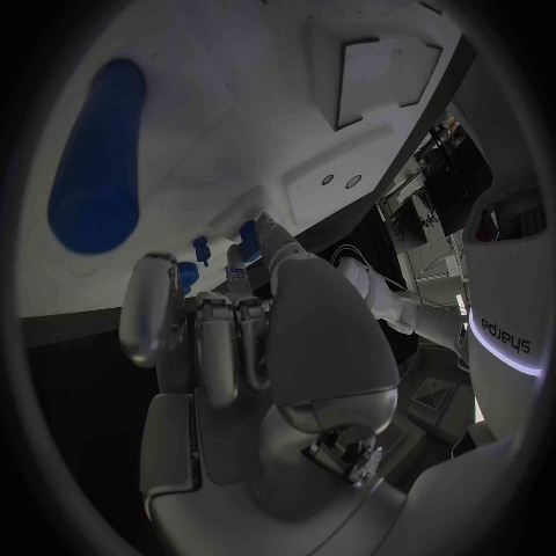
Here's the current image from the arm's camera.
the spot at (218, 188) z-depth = 9.4 cm
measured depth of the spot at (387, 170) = 19.2 cm
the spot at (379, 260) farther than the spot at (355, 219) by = 70.9 cm
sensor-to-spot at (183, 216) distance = 9.8 cm
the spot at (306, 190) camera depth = 13.8 cm
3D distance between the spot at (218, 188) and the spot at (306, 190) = 8.3 cm
